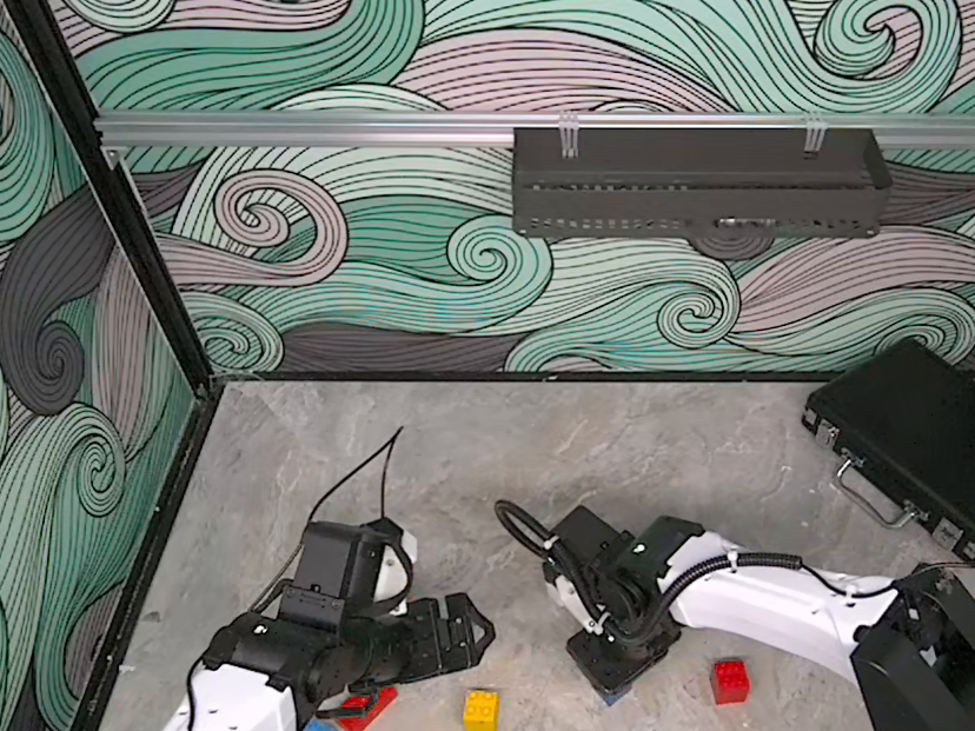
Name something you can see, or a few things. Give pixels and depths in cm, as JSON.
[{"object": "yellow square lego brick", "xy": [482, 710], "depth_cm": 88.0}]
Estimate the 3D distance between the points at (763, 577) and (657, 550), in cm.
10.5
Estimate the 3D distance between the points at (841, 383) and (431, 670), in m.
0.70
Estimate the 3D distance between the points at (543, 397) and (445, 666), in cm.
56.4
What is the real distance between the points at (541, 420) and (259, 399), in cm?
40.4
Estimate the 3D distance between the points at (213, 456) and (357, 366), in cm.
24.3
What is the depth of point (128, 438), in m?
1.09
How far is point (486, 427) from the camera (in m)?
1.19
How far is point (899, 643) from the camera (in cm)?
51.4
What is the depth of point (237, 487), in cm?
111.8
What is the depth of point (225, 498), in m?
1.10
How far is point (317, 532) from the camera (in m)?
0.65
